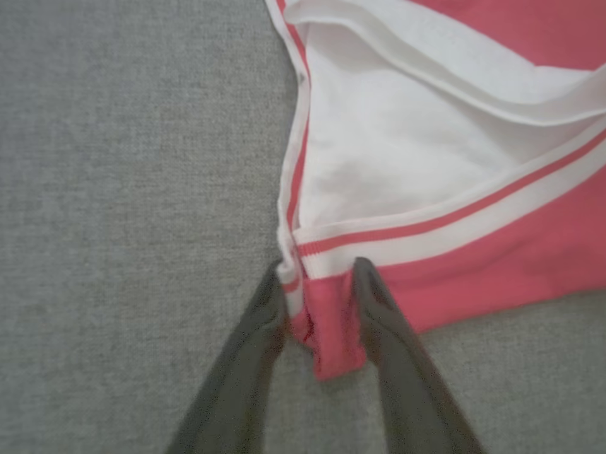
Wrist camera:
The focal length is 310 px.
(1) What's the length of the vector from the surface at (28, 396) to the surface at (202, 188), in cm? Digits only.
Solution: 7.6
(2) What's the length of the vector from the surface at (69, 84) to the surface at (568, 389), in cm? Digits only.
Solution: 21.3
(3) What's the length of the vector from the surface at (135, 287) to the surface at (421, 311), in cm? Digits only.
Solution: 9.1
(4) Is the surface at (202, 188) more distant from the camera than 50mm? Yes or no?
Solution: yes
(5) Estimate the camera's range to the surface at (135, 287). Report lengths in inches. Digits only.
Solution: 3.6
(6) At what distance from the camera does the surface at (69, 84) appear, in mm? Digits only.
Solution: 104
